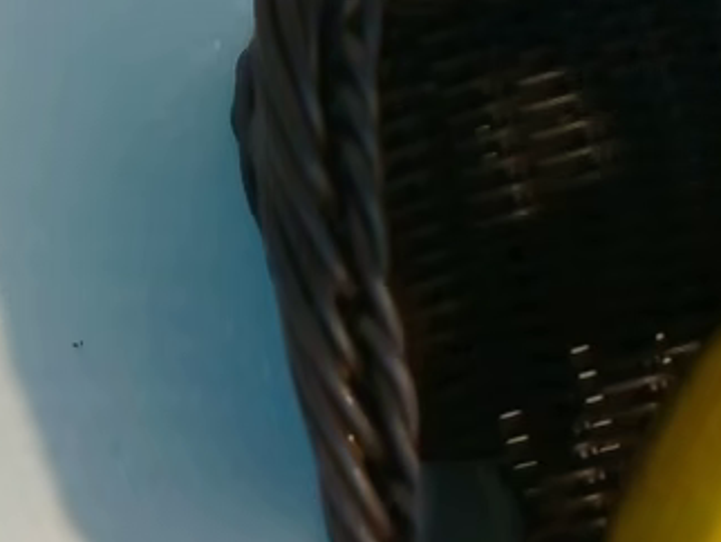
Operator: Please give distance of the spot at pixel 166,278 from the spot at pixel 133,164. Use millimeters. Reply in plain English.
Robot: Close to 6 millimeters.
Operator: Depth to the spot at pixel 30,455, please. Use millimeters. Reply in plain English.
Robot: I'd say 61 millimeters.
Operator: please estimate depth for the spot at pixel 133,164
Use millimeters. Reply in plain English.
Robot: It's about 60 millimeters away.
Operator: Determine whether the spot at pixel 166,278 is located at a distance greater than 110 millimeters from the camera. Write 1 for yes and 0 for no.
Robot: 0
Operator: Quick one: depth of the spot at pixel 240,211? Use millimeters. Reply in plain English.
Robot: Roughly 62 millimeters.
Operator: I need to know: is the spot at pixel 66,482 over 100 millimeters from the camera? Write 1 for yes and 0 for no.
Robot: 0
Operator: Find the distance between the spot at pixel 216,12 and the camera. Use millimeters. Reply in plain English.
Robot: The depth is 59 millimeters.
